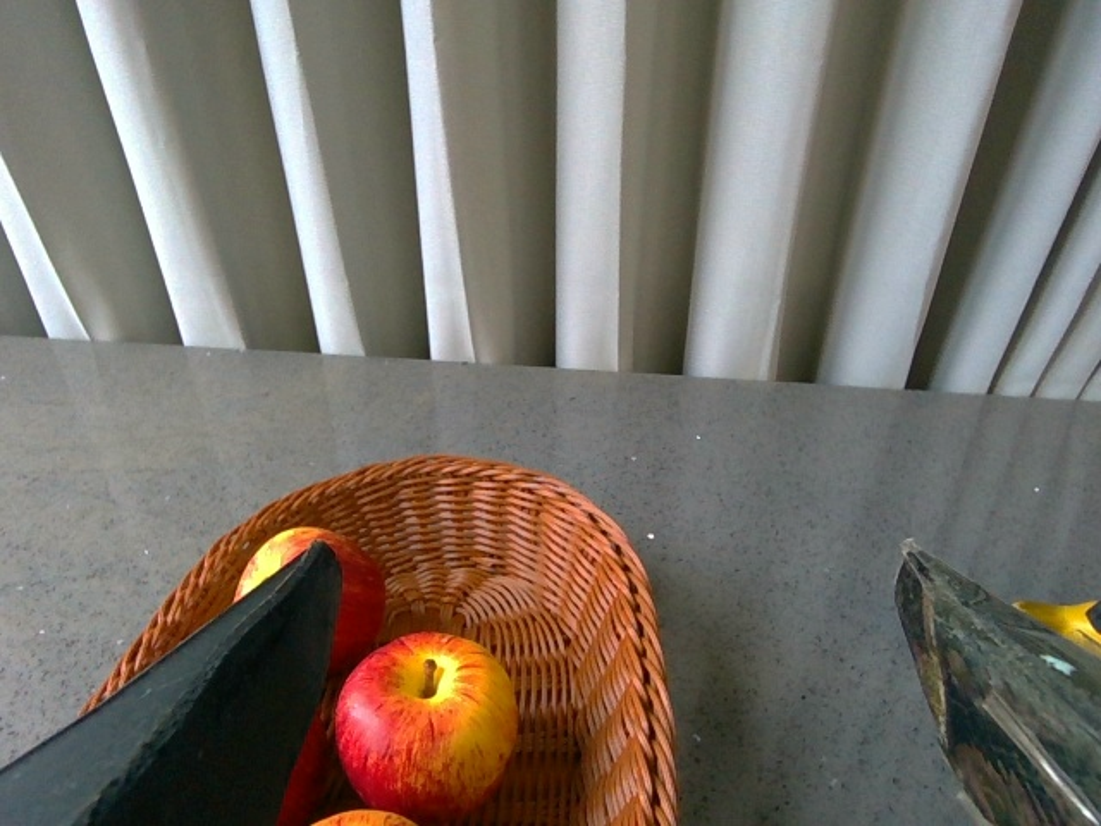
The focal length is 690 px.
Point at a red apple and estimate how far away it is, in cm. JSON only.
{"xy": [425, 709], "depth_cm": 26.0}
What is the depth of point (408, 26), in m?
0.524
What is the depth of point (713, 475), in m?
0.537
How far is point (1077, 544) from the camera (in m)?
0.470
